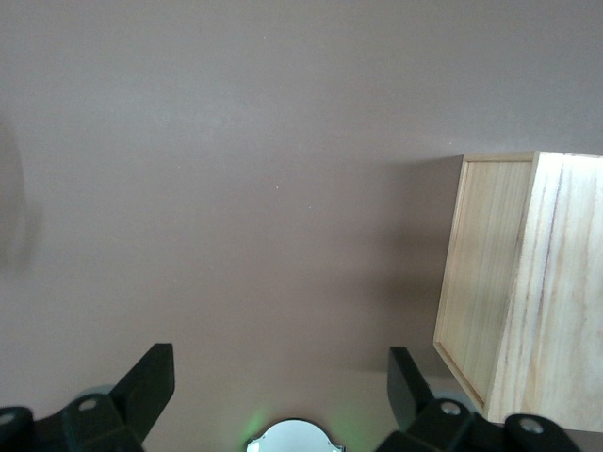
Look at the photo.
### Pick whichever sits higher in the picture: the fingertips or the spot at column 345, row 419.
The fingertips.

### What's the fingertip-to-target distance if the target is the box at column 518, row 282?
37.7 cm.

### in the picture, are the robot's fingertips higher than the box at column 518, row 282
No.

